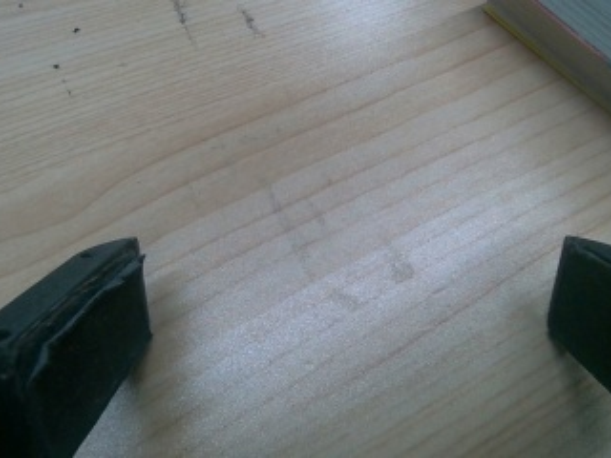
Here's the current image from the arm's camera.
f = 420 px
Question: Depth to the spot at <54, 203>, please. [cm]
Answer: ~11.2 cm.

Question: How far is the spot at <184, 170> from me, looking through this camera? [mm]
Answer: ~116 mm.

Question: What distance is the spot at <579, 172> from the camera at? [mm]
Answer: ~115 mm.

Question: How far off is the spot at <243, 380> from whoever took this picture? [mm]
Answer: ~92 mm.

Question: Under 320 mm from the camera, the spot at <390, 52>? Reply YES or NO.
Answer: YES.

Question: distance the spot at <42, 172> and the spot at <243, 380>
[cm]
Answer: ~8.2 cm.

